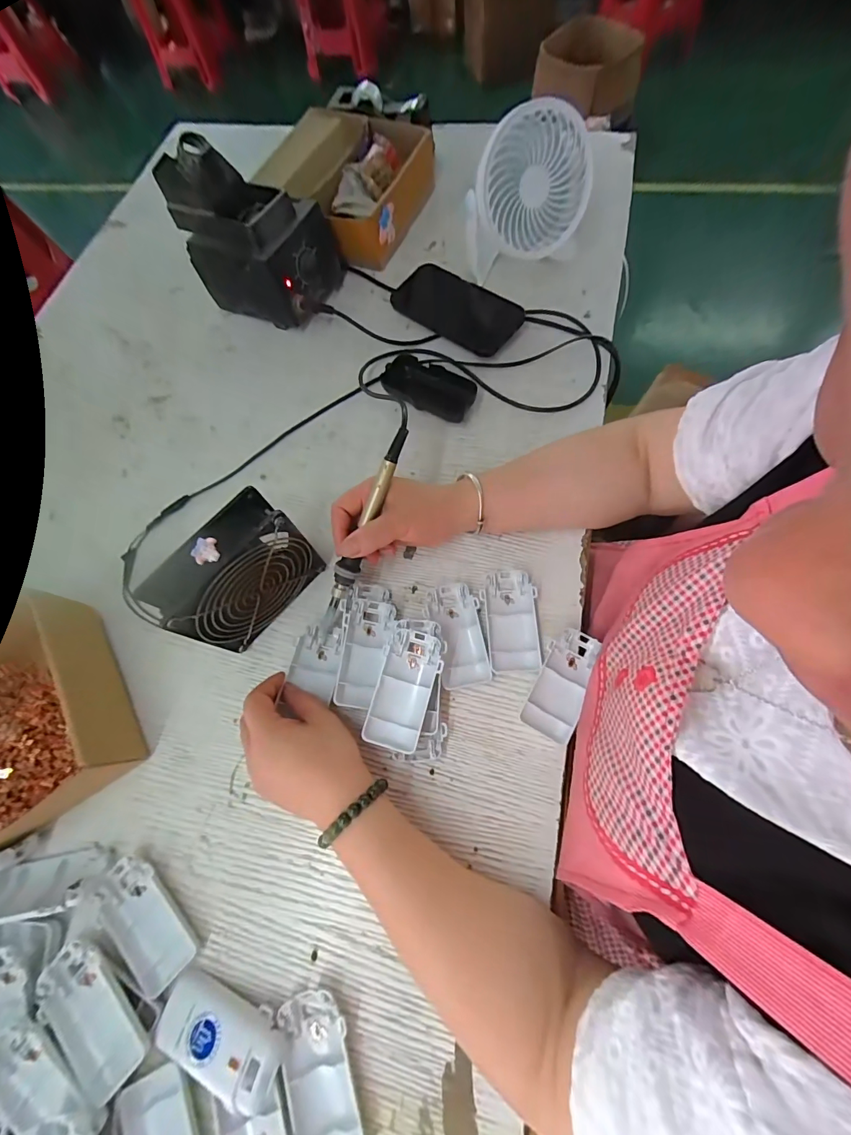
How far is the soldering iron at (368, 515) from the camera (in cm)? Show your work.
Edges: (407, 415), (329, 607)
Physical size parallel to the image plane ≈ 18.3 cm
Size in the image = √((407 − 329)² + (607 − 415)²) = 207 px
Focal length ≈ 420 px
Depth = focal length × physical size / size in the image = 420 × 18.3 / 207 = 37.1 cm
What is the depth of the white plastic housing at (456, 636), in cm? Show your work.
Edges: (447, 584), (470, 686)
Physical size parallel to the image plane ≈ 9.7 cm
Size in the image = √((470 − 447)² + (686 − 584)²) = 105 px
Depth = focal length × physical size / size in the image = 420 × 9.7 / 105 = 38.8 cm
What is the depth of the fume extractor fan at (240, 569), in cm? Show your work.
Edges: (162, 629), (281, 511)
Physical size parallel to the image plane ≈ 14.3 cm
Size in the image = √((281 − 162)² + (629 − 511)²) = 168 px
Depth = focal length × physical size / size in the image = 420 × 14.3 / 168 = 35.8 cm
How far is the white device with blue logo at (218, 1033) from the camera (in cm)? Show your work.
Edges: (169, 996), (271, 1086)
Physical size parallel to the image plane ≈ 9.6 cm
Size in the image = √((271 − 169)² + (1086 − 996)²) = 136 px
Depth = focal length × physical size / size in the image = 420 × 9.6 / 136 = 29.6 cm
